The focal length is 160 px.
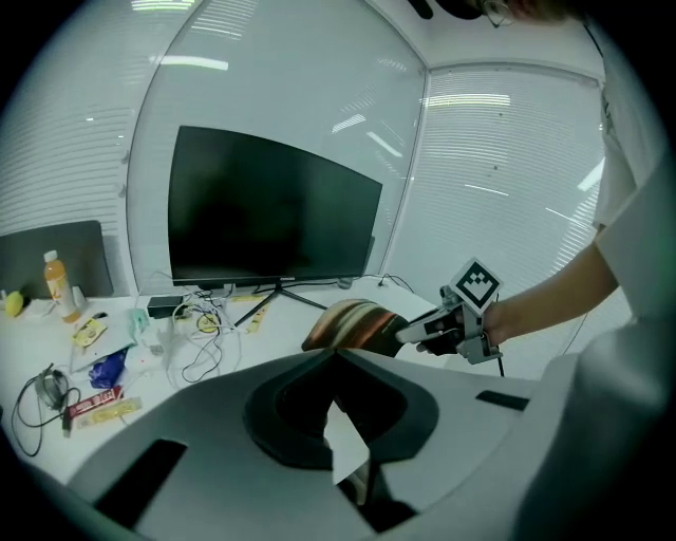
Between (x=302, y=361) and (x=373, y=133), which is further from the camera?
(x=373, y=133)

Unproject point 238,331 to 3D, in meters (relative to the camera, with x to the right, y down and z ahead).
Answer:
(-0.248, 0.154, 0.357)

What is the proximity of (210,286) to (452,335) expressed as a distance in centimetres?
65.2

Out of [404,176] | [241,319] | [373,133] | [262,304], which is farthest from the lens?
[404,176]

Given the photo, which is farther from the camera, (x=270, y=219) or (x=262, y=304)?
(x=262, y=304)

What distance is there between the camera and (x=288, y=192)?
1.210 feet

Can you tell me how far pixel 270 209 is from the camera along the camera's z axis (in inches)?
14.23

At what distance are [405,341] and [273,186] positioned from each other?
43.2 cm

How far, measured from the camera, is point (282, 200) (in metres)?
0.37

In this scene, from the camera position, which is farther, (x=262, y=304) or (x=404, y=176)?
(x=404, y=176)

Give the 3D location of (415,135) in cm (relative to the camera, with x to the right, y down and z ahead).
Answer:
(51.8, -87.6, 78.1)

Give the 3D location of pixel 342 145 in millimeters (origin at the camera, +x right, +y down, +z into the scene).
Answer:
(31, -526, 564)

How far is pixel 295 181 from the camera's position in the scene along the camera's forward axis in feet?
1.20

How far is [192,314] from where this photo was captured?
32.5 centimetres

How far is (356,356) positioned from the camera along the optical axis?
90 millimetres

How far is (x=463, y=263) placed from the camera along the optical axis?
700 millimetres

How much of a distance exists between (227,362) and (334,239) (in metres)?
0.43

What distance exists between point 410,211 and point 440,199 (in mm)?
204

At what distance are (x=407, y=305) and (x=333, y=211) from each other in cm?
54.9

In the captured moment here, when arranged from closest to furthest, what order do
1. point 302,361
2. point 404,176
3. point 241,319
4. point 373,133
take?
1. point 302,361
2. point 241,319
3. point 373,133
4. point 404,176

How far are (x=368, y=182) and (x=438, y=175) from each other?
0.61 m

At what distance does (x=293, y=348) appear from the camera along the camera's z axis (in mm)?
361

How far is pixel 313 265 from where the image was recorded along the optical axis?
49.0cm
